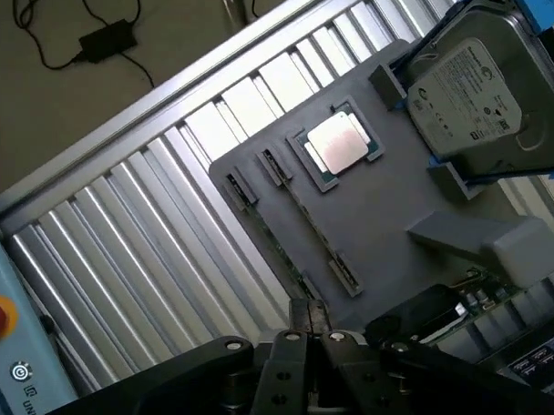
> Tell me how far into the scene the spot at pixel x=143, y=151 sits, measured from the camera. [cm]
32.6 cm from the camera.
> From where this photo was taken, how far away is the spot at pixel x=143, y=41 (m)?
It's roughly 1.154 m from the lens.
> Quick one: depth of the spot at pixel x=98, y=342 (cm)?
Maybe 32.7 cm.
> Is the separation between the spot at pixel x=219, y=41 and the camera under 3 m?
yes
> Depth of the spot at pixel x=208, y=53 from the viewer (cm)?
Estimated at 31.6 cm.
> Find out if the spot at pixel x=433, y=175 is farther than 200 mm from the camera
yes
